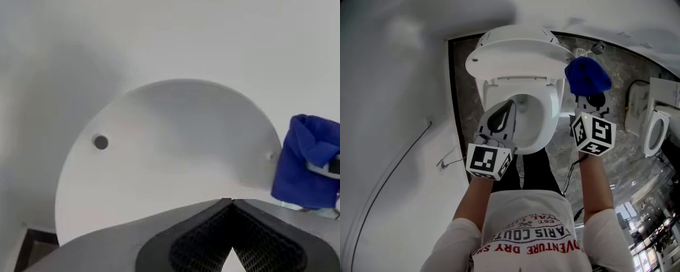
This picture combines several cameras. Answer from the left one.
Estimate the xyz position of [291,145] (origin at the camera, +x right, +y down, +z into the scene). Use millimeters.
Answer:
(180, 19, 208)

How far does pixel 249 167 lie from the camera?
26.5cm

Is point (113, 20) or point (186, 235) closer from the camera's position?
point (186, 235)

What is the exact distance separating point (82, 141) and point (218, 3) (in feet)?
1.493

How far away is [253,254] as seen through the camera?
7.9 cm

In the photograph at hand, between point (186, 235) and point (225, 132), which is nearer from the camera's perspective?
point (186, 235)

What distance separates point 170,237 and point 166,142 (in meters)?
0.162

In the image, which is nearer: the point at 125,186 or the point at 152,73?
the point at 125,186

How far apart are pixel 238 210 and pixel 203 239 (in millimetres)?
27

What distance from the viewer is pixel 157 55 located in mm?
410

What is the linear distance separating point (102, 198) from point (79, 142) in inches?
3.13

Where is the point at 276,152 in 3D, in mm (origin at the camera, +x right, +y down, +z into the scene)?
(184, 33, 252)

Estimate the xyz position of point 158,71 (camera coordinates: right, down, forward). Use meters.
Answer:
(-0.036, -0.166, 0.426)

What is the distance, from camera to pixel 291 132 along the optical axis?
0.669 feet

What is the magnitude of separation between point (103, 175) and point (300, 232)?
0.216 m

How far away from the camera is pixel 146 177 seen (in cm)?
23.9

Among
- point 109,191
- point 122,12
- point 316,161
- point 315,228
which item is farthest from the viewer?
point 122,12

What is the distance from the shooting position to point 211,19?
379 mm

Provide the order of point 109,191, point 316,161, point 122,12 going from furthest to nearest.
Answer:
point 122,12
point 109,191
point 316,161

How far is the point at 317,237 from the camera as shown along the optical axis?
4.7 cm

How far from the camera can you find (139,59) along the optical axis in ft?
1.347

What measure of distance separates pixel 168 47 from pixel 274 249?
17.60 inches

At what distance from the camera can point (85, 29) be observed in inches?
14.62
